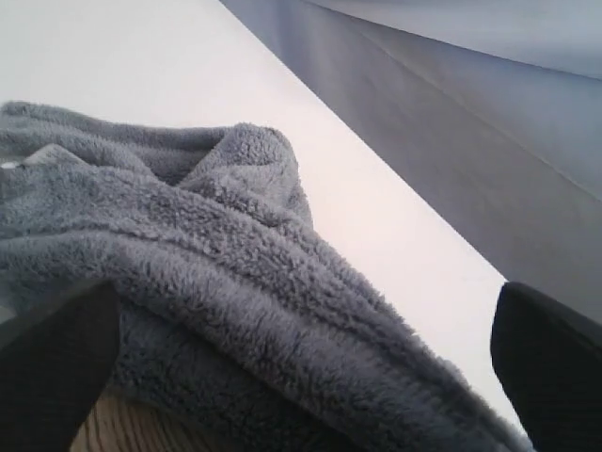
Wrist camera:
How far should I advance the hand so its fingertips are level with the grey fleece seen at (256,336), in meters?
0.009m.
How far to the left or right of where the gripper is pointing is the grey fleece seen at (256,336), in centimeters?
Left by 1.4cm.
